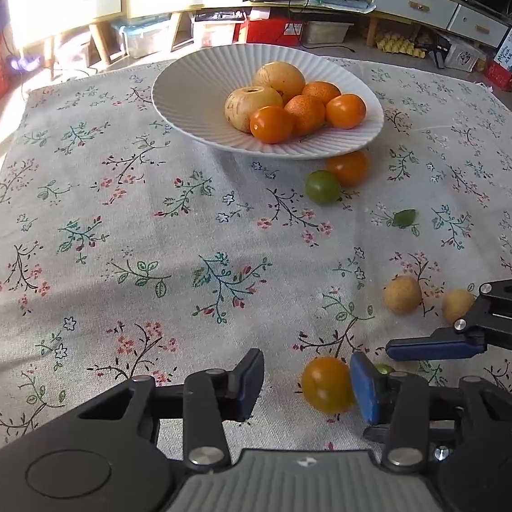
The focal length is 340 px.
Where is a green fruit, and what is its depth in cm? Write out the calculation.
Position in the image: (322, 188)
Opposite edges: (305, 186), (340, 186)
Size in the image = 340 - 305 = 35 px
Actual size: about 2.7 cm
Distance from the camera = focal length * actual size / size in the image = 340 * 2.7 / 35 = 26.2 cm
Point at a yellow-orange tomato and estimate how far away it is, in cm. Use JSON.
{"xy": [272, 124], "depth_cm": 23.3}
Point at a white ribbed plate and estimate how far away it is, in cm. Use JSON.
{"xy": [192, 90], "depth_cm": 26.3}
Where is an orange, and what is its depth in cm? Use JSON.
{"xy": [345, 110], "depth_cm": 25.2}
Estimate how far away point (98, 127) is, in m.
0.25
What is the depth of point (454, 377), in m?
0.20
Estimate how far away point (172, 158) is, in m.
0.24
